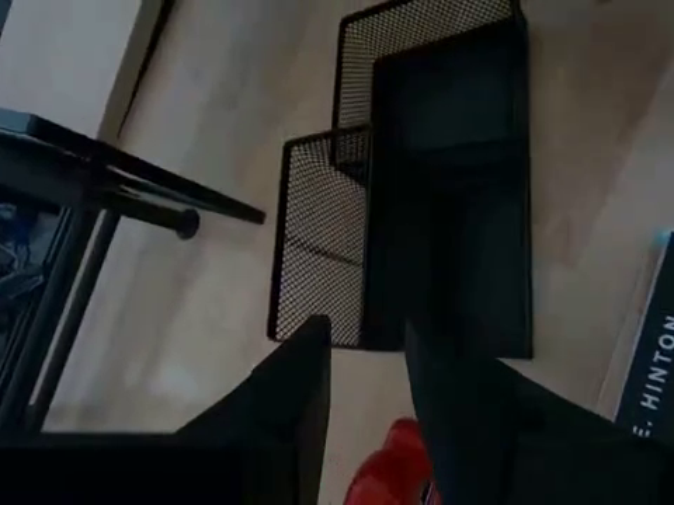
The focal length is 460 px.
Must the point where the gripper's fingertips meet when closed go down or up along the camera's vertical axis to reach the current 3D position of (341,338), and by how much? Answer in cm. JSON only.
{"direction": "down", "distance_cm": 3.9}

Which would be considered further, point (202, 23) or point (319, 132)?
point (202, 23)

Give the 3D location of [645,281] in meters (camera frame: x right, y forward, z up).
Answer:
(0.154, 0.229, -0.014)

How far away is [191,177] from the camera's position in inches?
16.80

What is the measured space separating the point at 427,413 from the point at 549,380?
0.185 metres

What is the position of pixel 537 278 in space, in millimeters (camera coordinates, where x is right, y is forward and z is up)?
(112, 256, -15)

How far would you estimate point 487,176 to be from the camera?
0.921 ft

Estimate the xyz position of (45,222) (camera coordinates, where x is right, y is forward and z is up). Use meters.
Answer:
(-1.302, 1.976, 0.135)

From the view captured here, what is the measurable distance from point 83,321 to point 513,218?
0.434 m

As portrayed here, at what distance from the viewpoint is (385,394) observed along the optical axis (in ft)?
0.942

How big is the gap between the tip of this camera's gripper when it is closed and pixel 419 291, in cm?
18.0

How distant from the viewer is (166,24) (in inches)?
19.83

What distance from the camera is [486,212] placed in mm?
277

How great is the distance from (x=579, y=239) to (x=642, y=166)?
0.048m

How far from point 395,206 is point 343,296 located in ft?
0.232

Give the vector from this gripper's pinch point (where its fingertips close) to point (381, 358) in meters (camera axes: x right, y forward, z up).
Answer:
(0.022, 0.184, -0.048)

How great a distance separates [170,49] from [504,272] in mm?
426

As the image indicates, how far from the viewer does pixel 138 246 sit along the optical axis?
0.449 m

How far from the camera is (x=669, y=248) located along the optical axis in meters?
0.200

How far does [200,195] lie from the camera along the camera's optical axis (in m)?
0.331

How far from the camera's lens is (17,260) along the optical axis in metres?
2.022

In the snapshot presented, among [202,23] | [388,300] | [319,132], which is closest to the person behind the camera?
[388,300]

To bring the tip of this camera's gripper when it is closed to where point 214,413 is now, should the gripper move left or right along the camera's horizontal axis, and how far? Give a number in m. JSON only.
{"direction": "left", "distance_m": 0.023}

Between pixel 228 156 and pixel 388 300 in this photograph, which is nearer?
pixel 388 300

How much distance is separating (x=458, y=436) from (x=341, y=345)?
0.743ft

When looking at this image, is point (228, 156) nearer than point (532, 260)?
No

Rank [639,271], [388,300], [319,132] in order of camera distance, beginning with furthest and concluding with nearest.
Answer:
1. [319,132]
2. [388,300]
3. [639,271]
